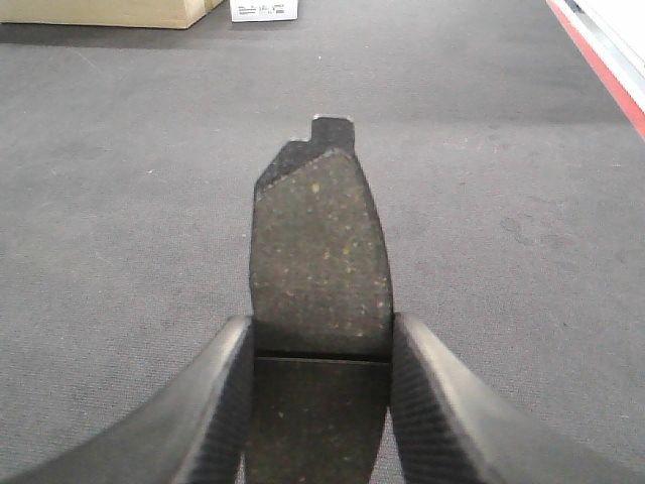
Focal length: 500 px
- camera-to-pixel (145, 377) distance (cm): 38.8
- pixel (525, 200) distance from pixel (145, 377) (cm): 41.9
- depth reading for pixel (534, 258) (cm): 47.5
- pixel (525, 200) camera depth (cm): 54.7
